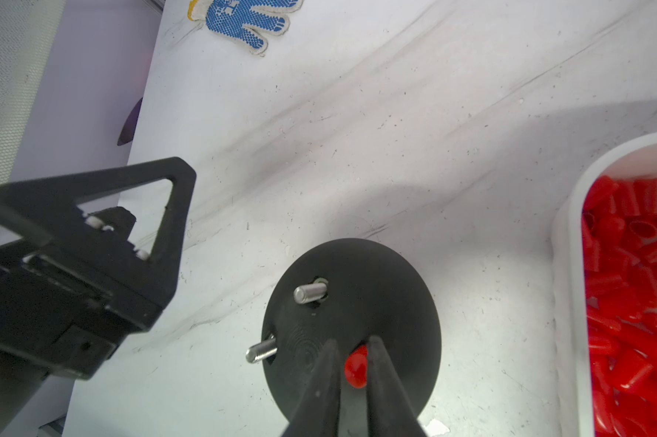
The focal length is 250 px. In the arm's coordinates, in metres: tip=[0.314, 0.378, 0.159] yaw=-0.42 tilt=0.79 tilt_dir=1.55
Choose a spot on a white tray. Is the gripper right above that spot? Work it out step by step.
White tray: pixel (629, 161)
Where the gripper would land: (375, 336)
Gap right in the picture ≈ 0.140 m
Gap up in the picture ≈ 0.090 m
Picture right, in the arm's axes = (cos(yaw), sin(yaw)) = (cos(-0.42), sin(-0.42)) = (0.913, -0.408)
Picture up, in the arm's axes = (-sin(yaw), cos(yaw)) = (0.408, 0.913)
Move = gap right · picture right + gap up · picture up = 0.140 · (0.913, -0.408) + 0.090 · (0.408, 0.913) = (0.165, 0.025) m
New position = tip + move = (0.314, 0.378) + (0.165, 0.025) = (0.479, 0.403) m
Length of the move = √(0.165² + 0.025²) = 0.167 m
Lined up (within 0.02 m)? 0.167 ≥ 0.02, so no
